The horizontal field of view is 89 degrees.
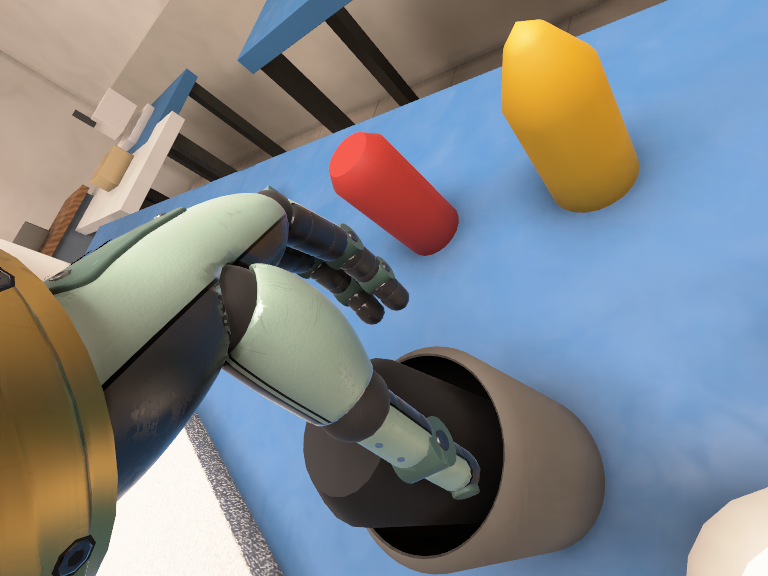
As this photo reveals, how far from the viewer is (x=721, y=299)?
0.652ft

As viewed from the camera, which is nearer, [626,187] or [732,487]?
[732,487]

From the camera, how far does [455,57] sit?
172.6 centimetres

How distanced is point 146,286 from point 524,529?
143 mm

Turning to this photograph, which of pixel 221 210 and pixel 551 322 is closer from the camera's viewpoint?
pixel 221 210

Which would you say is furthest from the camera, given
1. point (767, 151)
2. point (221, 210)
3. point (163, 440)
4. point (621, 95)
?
point (621, 95)

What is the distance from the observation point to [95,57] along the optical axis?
8.880 ft

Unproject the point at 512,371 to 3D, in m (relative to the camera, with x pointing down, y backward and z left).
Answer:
(0.055, -0.255, -0.084)

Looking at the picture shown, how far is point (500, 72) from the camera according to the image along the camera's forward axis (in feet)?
1.244

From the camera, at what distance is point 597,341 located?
0.751ft

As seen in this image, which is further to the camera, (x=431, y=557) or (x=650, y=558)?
(x=650, y=558)

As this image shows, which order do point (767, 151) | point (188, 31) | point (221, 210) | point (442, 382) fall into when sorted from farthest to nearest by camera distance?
point (188, 31)
point (767, 151)
point (442, 382)
point (221, 210)

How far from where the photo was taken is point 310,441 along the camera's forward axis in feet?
0.467

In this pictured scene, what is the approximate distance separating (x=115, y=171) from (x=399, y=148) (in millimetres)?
2009

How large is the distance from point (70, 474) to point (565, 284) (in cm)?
26.4

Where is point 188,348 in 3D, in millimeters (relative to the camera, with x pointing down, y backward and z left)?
(10, -61, 31)

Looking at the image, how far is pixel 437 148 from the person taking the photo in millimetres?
397

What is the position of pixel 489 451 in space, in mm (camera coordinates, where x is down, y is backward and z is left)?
(64, -152, -41)

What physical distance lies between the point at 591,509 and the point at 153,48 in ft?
9.670

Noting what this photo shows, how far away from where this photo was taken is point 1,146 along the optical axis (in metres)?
2.997

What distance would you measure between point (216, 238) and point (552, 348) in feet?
0.727

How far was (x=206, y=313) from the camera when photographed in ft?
0.218

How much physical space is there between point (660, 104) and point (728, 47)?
0.151 ft
